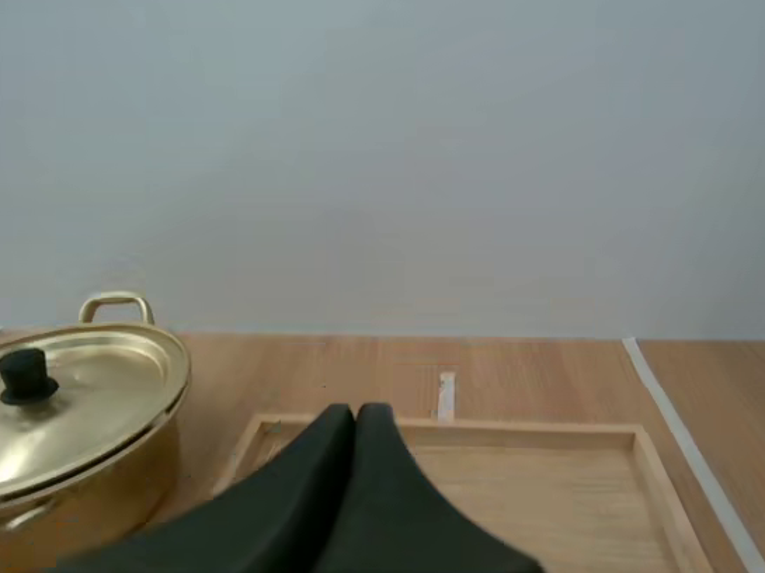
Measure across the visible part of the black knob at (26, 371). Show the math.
Actual span: about 3.1 cm
Endpoints: (24, 349), (30, 403)
Span in pixels = sqrt((30 - 24)^2 + (403 - 349)^2) = 54 px
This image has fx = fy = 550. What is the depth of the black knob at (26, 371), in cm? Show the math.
Depth = focal length * actual span / span in pixels = 550 * 3.1 / 54 = 31.6 cm
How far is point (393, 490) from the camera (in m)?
0.076
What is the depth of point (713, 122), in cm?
41.5
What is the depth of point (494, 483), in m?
0.328
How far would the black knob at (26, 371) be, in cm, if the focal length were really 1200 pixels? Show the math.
Depth = focal length * actual span / span in pixels = 1200 * 3.1 / 54 = 68.9 cm
